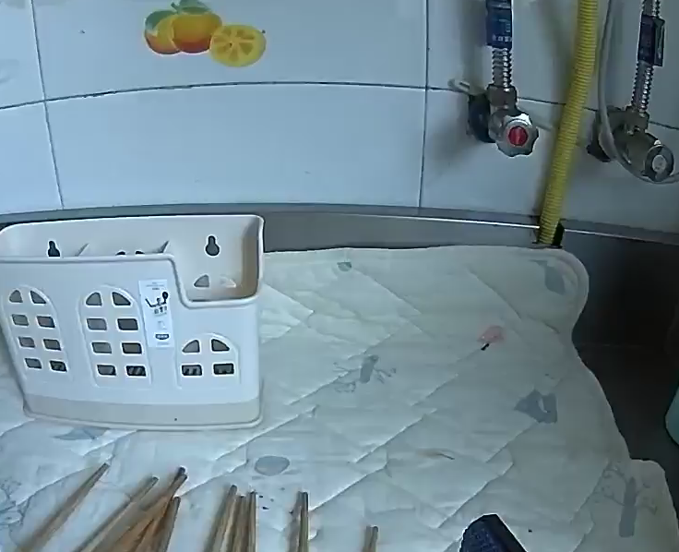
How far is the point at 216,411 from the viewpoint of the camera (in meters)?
0.393

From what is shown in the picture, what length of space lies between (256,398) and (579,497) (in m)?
0.245

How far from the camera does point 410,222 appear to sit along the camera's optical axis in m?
0.489

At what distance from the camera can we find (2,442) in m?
0.359

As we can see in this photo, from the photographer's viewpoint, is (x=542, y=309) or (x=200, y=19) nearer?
(x=200, y=19)

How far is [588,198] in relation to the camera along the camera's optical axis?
1.654 feet

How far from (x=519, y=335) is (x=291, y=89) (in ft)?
0.981

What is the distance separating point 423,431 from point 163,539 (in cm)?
20.4

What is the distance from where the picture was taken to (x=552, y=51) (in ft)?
1.461

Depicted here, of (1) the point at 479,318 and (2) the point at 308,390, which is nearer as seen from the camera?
(2) the point at 308,390

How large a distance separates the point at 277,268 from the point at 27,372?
0.226 m

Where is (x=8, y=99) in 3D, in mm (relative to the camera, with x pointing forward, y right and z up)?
(438, -289, 174)

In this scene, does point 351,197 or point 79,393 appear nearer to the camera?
point 79,393

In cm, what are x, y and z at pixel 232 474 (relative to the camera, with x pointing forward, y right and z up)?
(36.0, -7.0, -13.3)

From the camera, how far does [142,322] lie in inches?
13.87

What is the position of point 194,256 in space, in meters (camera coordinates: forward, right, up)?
(0.398, -0.103, 0.015)

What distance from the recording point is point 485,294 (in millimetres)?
507

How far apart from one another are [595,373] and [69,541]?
465 millimetres

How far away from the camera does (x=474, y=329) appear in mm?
516

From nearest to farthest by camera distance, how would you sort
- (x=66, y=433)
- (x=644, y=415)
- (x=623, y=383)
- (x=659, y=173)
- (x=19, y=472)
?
(x=19, y=472) → (x=66, y=433) → (x=659, y=173) → (x=644, y=415) → (x=623, y=383)

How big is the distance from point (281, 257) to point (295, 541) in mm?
248

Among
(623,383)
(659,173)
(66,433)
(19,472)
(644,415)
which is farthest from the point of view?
(623,383)

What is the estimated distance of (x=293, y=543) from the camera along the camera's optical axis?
31.2 centimetres
